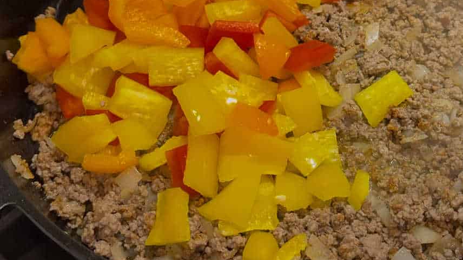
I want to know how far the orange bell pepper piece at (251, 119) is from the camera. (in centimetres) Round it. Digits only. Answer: 52
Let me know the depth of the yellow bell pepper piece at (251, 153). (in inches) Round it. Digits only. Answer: 20
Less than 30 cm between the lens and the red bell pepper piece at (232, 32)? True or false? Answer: False.
